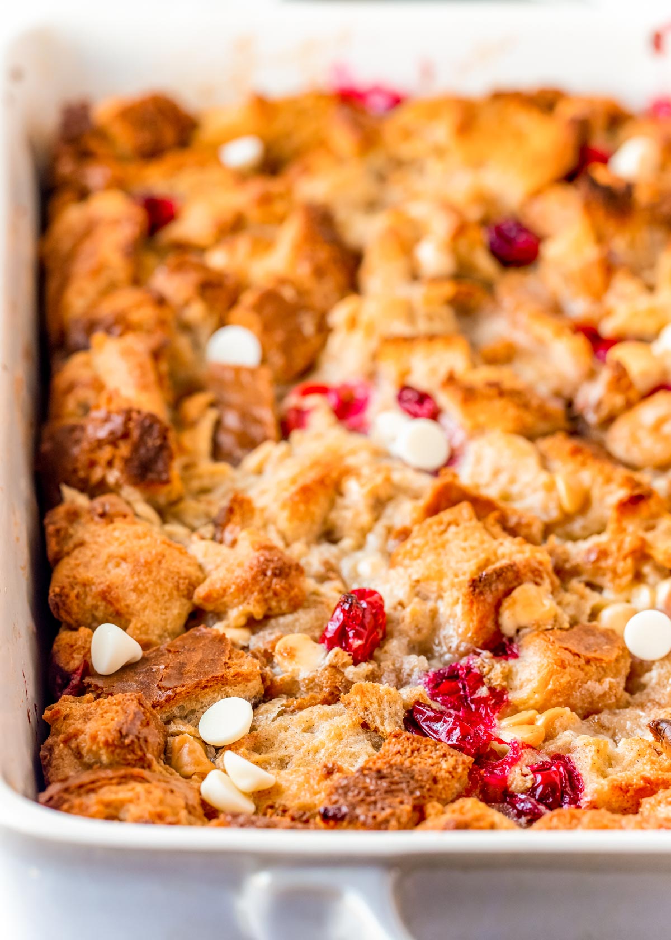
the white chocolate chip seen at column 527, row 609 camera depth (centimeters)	35
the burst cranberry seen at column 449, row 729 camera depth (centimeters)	33
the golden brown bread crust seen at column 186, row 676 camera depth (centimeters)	33
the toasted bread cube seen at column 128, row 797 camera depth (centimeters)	30
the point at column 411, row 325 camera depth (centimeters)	42
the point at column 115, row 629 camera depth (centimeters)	34
